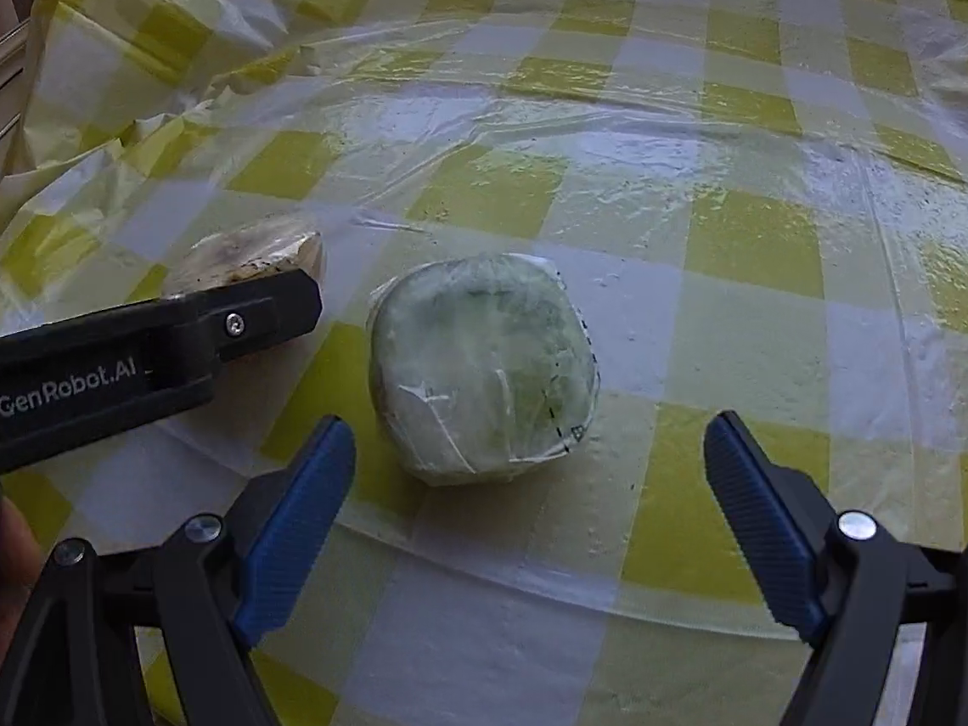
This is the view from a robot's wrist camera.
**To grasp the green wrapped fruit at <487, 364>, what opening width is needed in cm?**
5.7cm

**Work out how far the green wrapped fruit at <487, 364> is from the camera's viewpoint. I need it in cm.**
12.6cm

